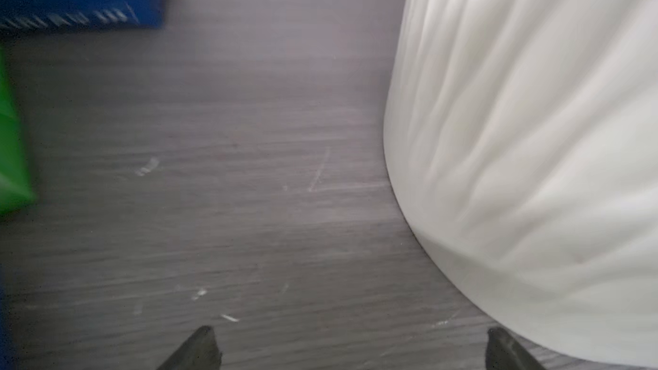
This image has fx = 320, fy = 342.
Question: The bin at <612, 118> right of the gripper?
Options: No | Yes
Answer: Yes

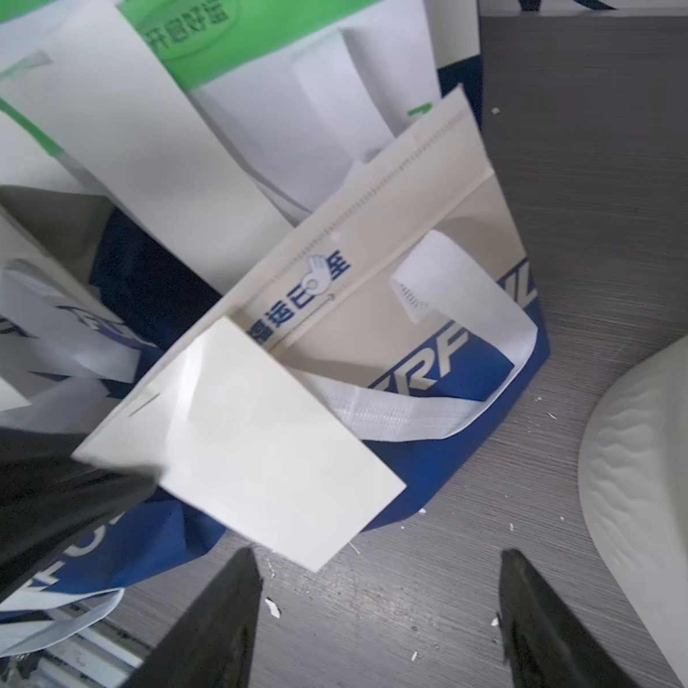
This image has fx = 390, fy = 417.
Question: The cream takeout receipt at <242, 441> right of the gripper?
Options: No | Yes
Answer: No

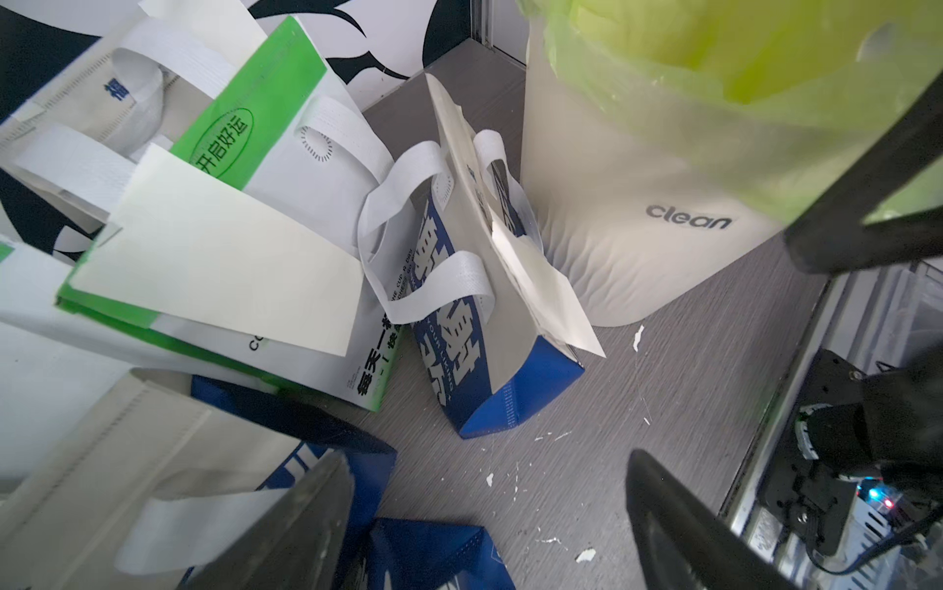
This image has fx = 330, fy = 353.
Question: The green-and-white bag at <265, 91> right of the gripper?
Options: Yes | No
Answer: No

